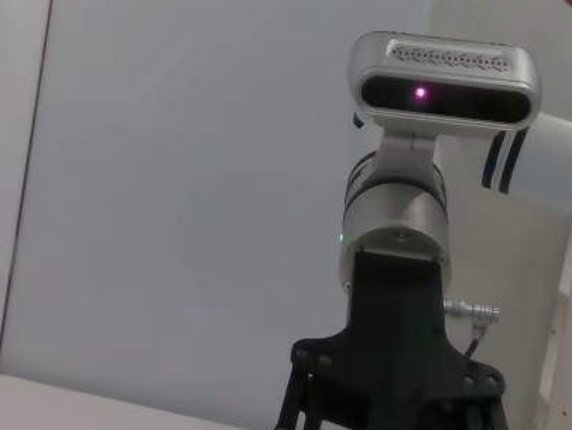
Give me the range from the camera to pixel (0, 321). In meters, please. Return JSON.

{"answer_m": 0.924}

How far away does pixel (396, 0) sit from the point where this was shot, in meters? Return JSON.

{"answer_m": 0.840}

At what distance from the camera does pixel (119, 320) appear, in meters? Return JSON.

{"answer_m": 0.908}

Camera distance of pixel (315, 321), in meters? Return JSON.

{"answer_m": 0.885}

